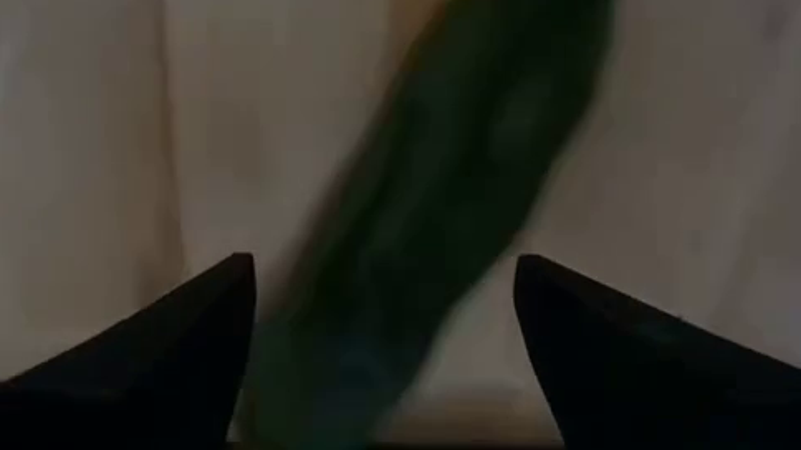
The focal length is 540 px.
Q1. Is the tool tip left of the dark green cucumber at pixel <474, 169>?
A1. yes

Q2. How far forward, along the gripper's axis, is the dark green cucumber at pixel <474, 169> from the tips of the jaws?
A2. approx. 2.4 cm

